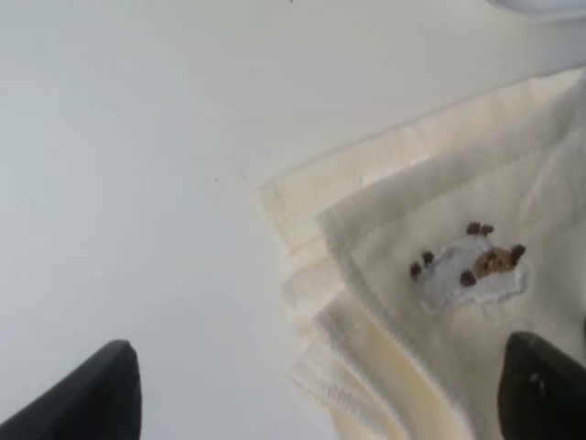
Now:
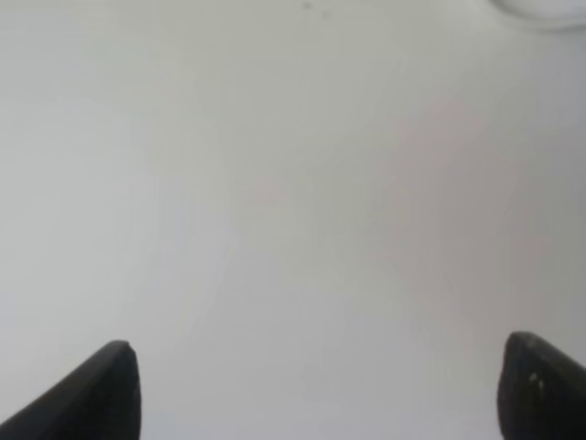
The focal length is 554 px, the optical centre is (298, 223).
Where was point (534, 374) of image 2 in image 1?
on the gripper
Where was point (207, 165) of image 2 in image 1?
[159, 182]
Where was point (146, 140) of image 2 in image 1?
[88, 155]
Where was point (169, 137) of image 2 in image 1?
[115, 150]
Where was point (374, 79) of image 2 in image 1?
[345, 86]
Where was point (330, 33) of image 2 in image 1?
[295, 33]
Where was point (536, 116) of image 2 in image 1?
[522, 127]
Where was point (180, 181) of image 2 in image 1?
[130, 199]
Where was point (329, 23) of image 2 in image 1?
[294, 21]
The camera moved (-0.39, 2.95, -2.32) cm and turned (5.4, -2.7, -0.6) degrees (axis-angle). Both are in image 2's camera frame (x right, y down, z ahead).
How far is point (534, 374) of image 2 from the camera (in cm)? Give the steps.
In image 1: it moves with the camera, so can't triangulate
Depth by eye ≈ 10.6 cm
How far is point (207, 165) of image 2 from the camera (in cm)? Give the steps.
In image 1: (159, 182)
Lens distortion: small
Corrected for the turn = (159, 182) rotated by (-5.4, 2.7, 0.6) degrees = (187, 233)
Disparity in y = 233 - 165 = 68 px
Pixels from centre = 233 - 223 = 10 px
Depth = (focal length * move down - pixels from centre * move ahead) / disparity = (554 * 2.95 - 10 * (-2.32)) / 68 = (1634.3 - (-23.2)) / 68 = 1657.5 / 68 = 24.4 cm
